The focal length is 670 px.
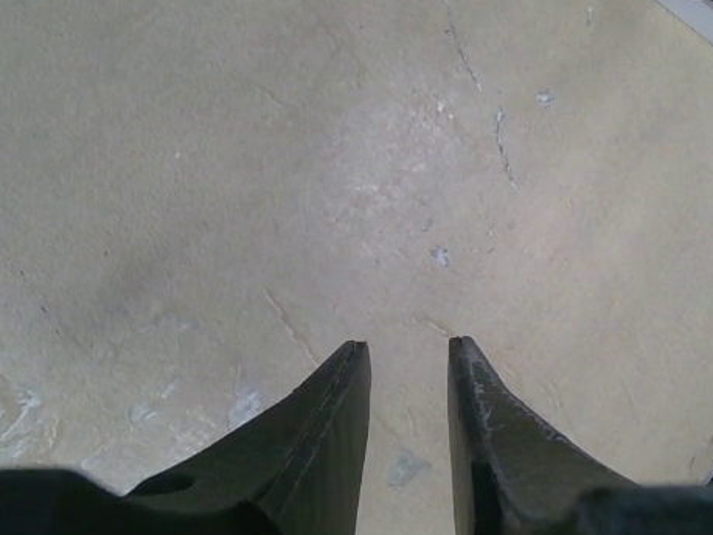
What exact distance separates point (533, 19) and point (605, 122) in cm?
5.4

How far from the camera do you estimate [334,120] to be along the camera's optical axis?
0.216m

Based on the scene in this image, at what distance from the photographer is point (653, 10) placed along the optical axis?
0.823 feet

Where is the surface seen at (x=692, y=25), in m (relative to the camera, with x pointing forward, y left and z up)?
(0.258, -0.140, 0.101)

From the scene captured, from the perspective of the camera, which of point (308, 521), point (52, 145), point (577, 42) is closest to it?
point (308, 521)

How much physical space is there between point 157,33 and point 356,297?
0.339 ft

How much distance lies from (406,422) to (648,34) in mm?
182

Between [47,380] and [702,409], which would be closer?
[47,380]

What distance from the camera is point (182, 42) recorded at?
19.3 centimetres

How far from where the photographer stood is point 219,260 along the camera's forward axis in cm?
21.4

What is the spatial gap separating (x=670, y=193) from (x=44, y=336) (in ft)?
0.804

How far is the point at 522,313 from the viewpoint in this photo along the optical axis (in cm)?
26.5

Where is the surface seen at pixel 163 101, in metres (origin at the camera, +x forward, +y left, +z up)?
(0.196, 0.054, 0.047)

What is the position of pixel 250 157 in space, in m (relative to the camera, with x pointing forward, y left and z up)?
(0.209, 0.032, 0.034)

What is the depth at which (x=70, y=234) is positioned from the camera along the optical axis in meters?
0.196

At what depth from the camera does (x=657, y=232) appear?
28.3 cm

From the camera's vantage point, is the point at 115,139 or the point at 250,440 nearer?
the point at 250,440

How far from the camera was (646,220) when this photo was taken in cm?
27.8

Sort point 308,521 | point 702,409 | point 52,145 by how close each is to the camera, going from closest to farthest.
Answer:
point 308,521, point 52,145, point 702,409

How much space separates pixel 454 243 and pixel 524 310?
0.046 metres

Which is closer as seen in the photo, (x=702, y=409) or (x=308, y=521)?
(x=308, y=521)

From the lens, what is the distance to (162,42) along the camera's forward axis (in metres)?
0.192

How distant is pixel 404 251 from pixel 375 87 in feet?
0.189
